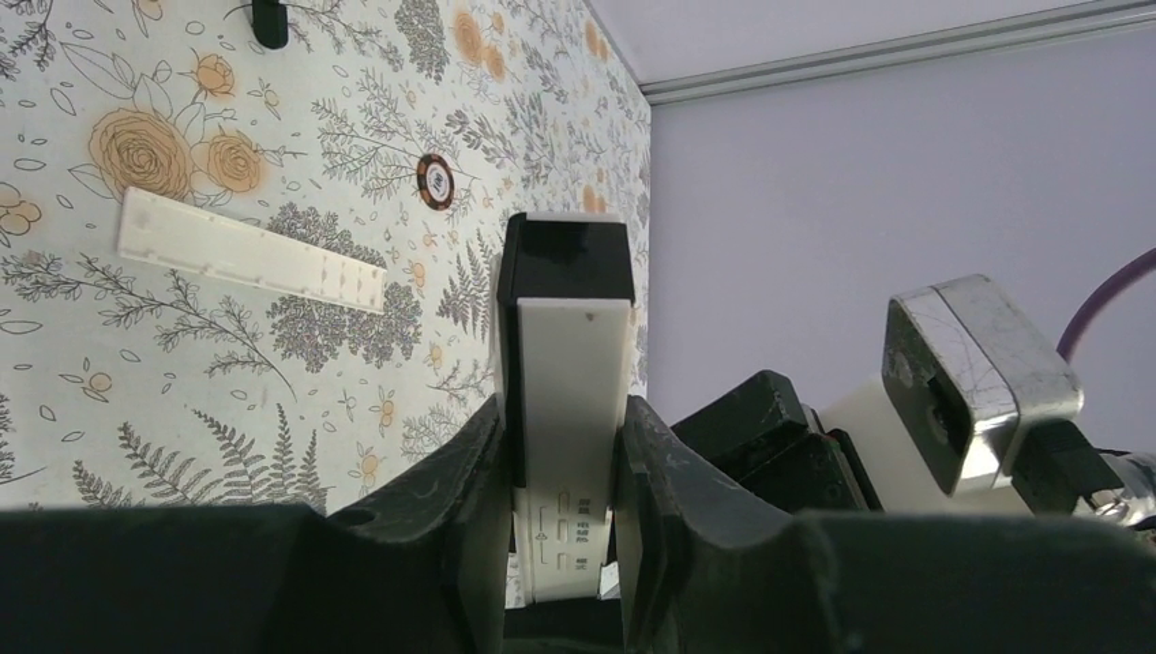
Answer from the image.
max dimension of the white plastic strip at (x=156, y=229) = 143 millimeters.
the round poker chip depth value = 416 millimeters.
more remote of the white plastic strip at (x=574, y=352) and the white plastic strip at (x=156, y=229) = The white plastic strip at (x=156, y=229).
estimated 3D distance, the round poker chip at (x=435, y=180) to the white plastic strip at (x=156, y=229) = 201 millimeters.
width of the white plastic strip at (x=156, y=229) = 28 millimeters.
